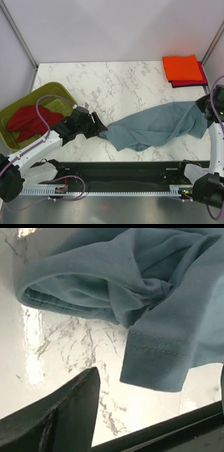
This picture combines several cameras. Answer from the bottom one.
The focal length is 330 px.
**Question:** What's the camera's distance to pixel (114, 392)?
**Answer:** ~0.278 m

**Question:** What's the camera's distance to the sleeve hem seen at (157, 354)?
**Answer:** ~0.162 m

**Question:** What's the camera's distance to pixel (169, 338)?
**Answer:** ~0.161 m

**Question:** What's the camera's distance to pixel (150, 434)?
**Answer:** ~0.323 m

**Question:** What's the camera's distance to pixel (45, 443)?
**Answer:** ~0.086 m

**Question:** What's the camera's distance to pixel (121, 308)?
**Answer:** ~0.212 m

